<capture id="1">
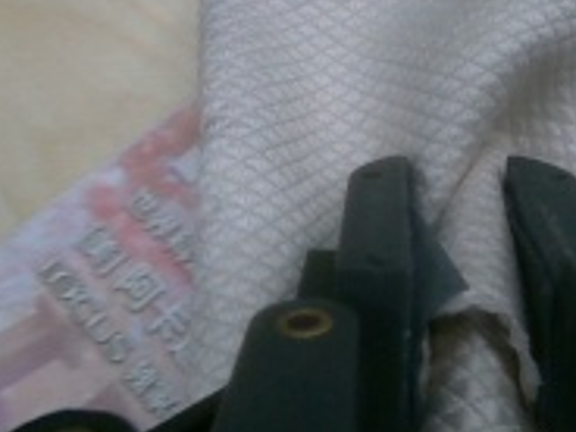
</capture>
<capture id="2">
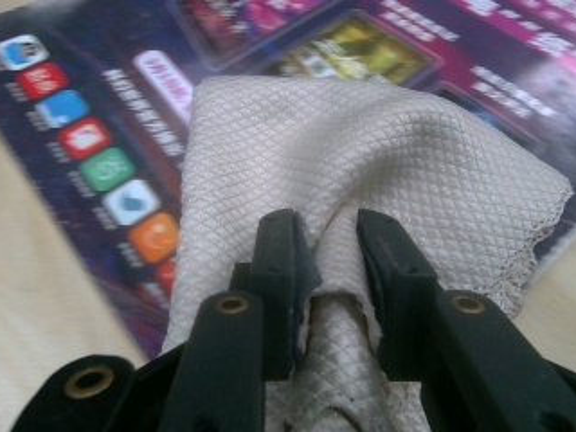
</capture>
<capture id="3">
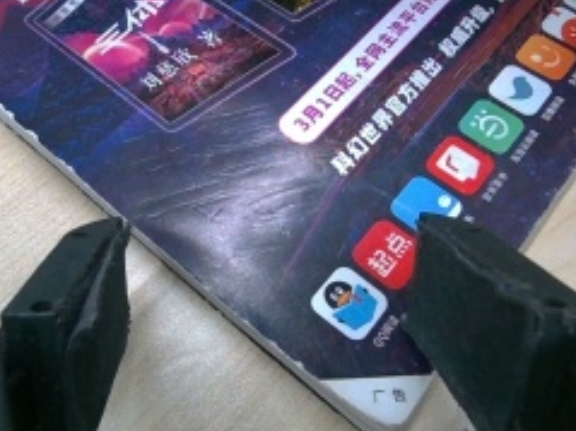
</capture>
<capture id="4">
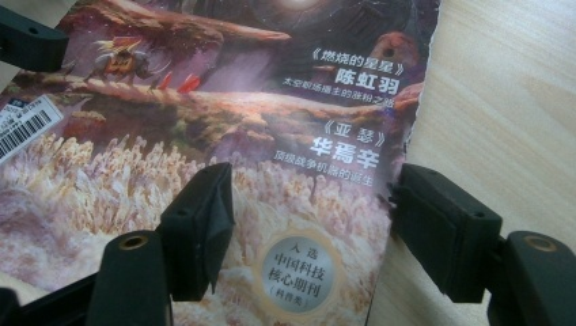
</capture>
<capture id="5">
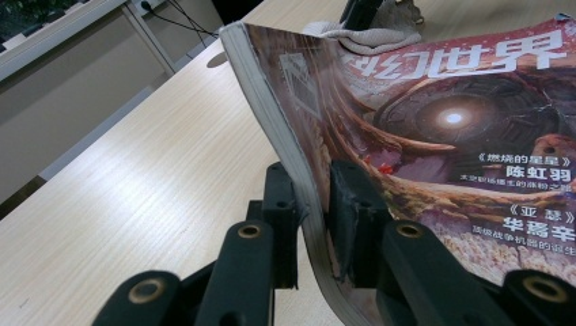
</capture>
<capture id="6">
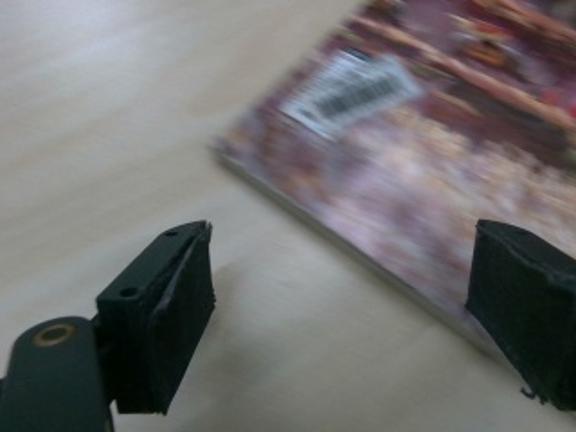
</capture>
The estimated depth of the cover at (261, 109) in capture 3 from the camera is 5.1 inches.
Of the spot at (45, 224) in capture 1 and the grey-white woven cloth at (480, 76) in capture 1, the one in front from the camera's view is the grey-white woven cloth at (480, 76) in capture 1.
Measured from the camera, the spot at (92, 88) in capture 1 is 5.5 inches away.
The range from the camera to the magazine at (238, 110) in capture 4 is 4.3 inches.
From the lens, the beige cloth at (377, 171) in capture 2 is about 3.8 inches away.
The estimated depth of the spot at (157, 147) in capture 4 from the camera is 4.1 inches.
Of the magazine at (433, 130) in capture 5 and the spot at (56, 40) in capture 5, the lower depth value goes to the magazine at (433, 130) in capture 5.
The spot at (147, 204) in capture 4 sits 3.8 inches from the camera.
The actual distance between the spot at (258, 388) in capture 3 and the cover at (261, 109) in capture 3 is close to 2.6 inches.
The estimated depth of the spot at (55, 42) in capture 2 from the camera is 5.6 inches.
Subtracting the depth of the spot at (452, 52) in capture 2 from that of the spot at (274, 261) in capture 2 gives -3.0 inches.
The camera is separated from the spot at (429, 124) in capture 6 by 6.0 inches.
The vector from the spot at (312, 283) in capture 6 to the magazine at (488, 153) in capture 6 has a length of 3.3 inches.
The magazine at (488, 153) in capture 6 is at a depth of 5.8 inches.
